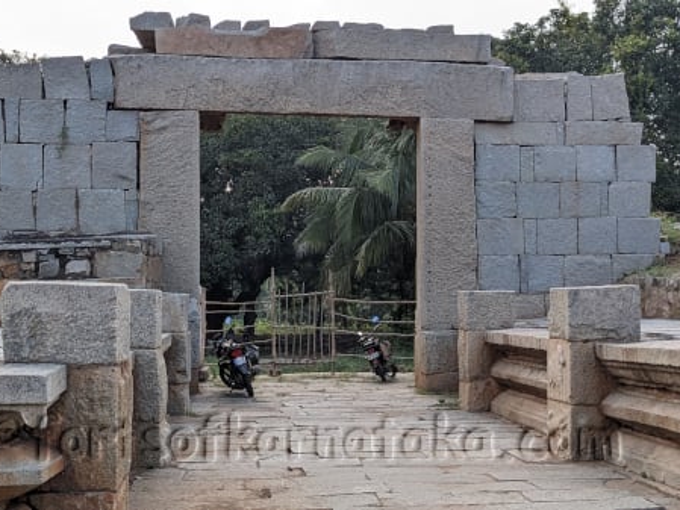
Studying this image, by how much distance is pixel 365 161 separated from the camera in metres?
22.5

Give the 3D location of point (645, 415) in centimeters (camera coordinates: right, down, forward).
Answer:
(193, 102, 592)

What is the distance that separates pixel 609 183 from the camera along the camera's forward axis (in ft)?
40.1

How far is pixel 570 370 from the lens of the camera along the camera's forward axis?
21.9 feet

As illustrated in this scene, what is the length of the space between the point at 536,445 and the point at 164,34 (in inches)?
265

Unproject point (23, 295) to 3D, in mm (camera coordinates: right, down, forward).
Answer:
(-1423, 184, 4125)

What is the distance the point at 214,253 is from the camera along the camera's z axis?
2571 centimetres

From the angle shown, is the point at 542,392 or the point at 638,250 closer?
the point at 542,392

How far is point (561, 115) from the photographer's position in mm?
12105

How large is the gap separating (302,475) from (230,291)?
20.9 meters

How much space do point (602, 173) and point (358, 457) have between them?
261 inches

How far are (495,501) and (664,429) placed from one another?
1.16 meters

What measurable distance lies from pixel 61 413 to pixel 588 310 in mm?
3952

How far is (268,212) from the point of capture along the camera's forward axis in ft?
85.3

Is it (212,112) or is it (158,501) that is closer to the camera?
(158,501)

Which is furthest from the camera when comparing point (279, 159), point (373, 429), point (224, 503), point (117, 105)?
point (279, 159)

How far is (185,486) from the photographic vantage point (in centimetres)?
594

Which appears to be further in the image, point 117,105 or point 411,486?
point 117,105

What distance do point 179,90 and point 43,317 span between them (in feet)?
24.3

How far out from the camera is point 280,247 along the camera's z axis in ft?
88.8

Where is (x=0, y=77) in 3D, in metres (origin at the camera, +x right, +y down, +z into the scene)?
(-4.05, -2.12, 10.94)

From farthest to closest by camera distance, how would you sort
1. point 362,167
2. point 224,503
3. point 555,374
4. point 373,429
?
point 362,167
point 373,429
point 555,374
point 224,503

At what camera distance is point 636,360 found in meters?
5.99
